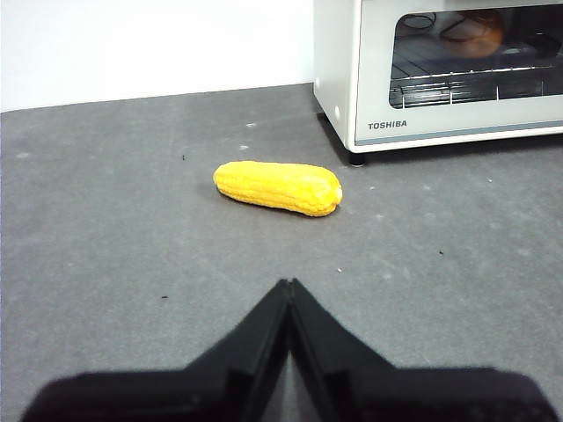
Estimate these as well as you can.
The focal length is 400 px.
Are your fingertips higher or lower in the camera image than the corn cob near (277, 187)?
In the camera image, the fingertips appear lower than the corn cob near (277, 187).
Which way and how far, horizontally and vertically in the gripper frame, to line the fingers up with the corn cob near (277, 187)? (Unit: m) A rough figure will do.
The in-plane displacement from the gripper axis to the corn cob near (277, 187) amounts to 0.01 meters left and 0.04 meters down.
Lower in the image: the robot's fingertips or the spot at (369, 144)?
In the image, the robot's fingertips appear lower than the spot at (369, 144).
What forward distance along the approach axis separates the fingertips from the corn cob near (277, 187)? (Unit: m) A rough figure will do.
Counting only the direction the gripper points, the corn cob near (277, 187) is ahead of the jaw tips by 0.24 meters.
